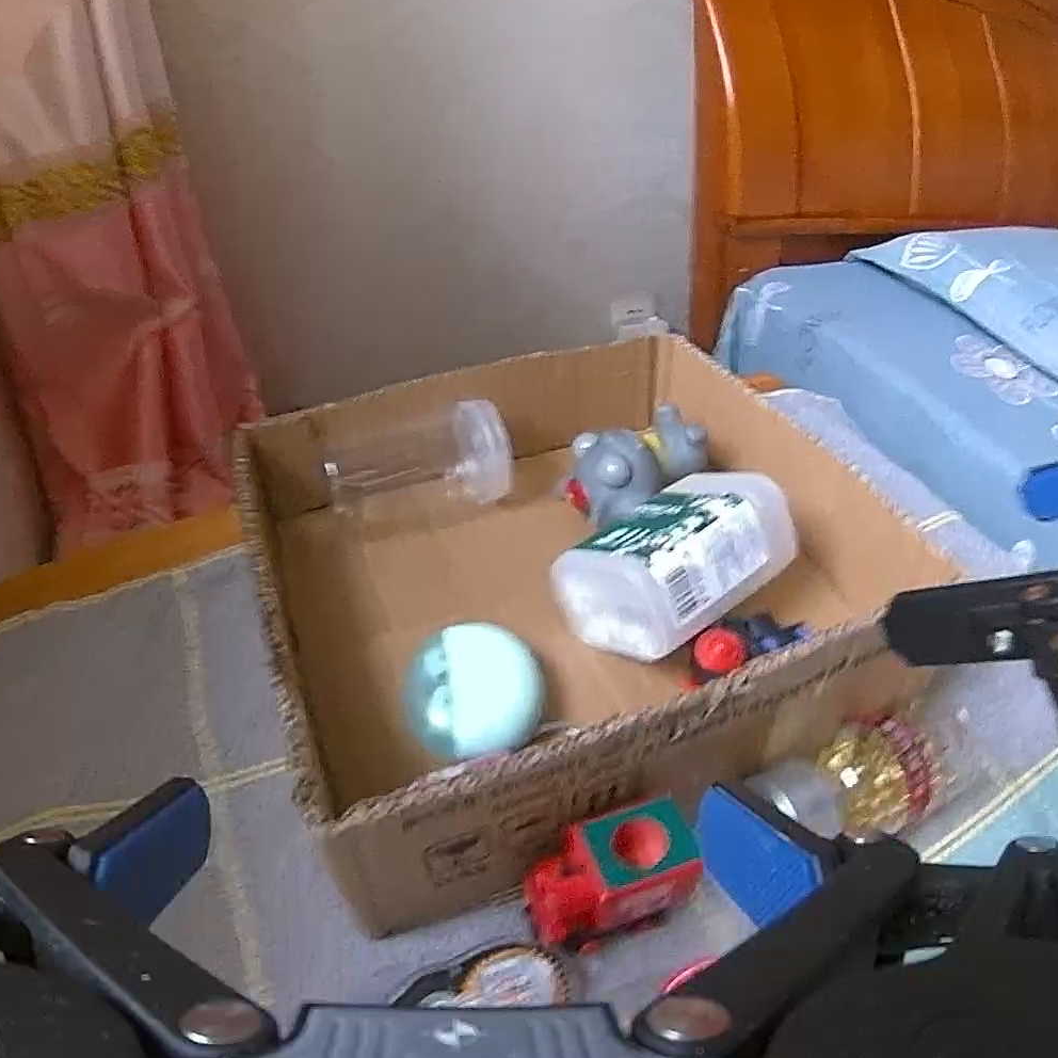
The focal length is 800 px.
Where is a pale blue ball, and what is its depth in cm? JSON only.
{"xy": [473, 685], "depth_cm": 28.3}
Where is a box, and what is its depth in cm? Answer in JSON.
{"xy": [419, 839], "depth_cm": 21.6}
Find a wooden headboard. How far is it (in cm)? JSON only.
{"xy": [893, 68], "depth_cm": 83.5}
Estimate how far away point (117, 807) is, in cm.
29.4
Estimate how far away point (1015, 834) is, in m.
0.25
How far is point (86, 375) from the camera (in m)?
0.67
